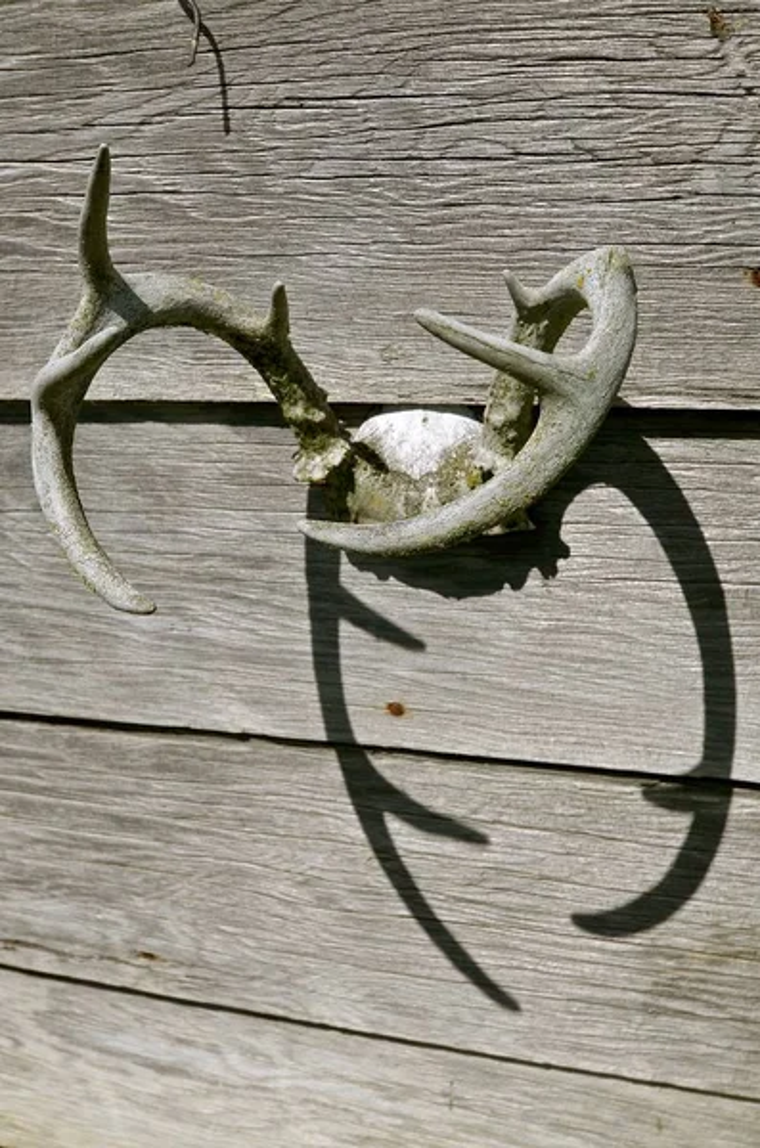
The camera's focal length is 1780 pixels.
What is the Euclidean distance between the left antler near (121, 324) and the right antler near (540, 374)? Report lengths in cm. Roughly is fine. 28cm
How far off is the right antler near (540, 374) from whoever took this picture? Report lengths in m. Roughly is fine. 1.12m
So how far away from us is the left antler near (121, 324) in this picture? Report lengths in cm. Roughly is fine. 118cm
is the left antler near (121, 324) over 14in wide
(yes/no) no
